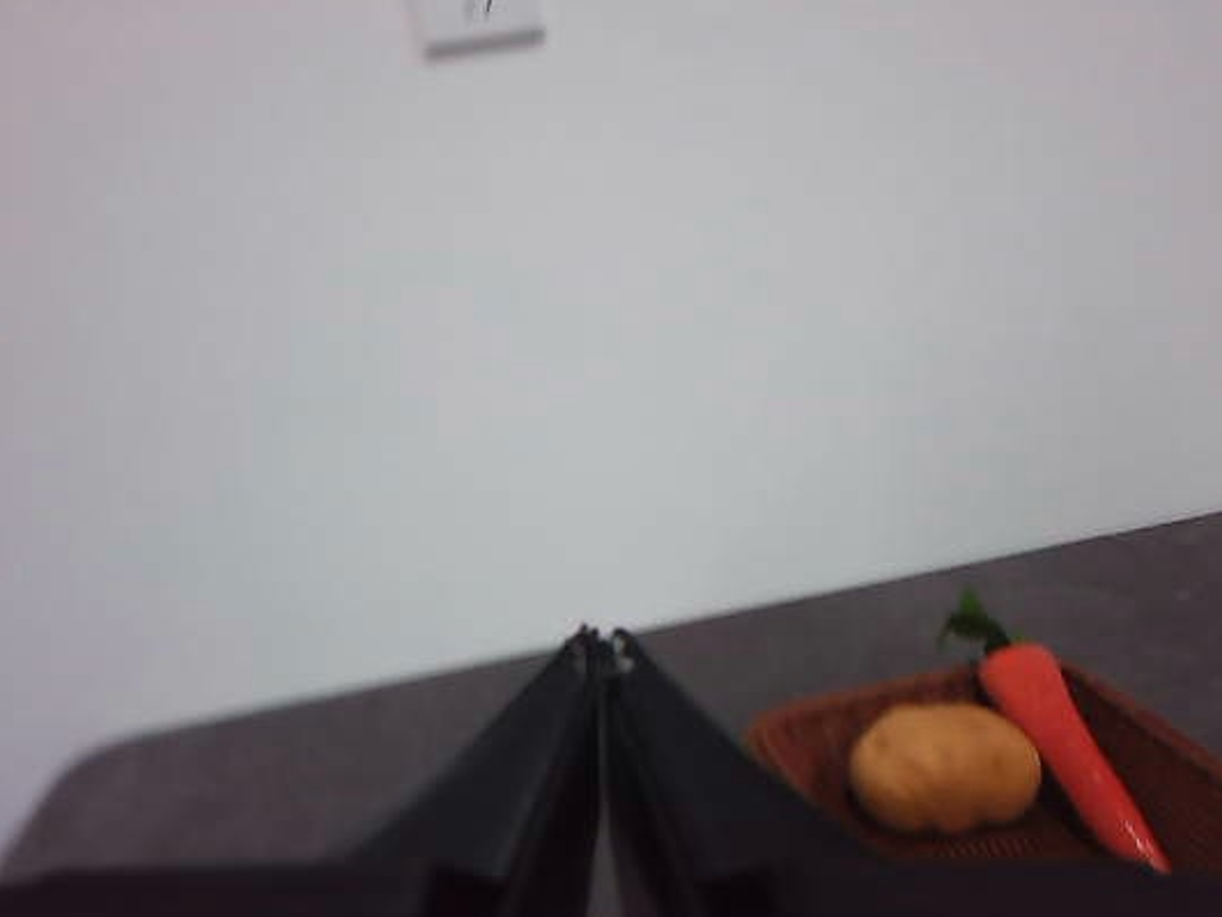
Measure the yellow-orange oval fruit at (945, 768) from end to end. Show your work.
Actual size ≈ 9.2 cm
Edge pixels: (848, 768), (1039, 768)
Size in the image = 1039 - 848 = 191 px
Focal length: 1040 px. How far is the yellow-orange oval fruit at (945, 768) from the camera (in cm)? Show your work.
Distance = focal length * actual size / size in the image = 1040 * 9.2 / 191 = 50.1 cm
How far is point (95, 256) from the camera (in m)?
0.717
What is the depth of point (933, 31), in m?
0.781
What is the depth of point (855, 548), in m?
0.873
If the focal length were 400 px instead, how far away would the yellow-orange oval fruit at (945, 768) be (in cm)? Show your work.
Distance = focal length * actual size / size in the image = 400 * 9.2 / 191 = 19.3 cm
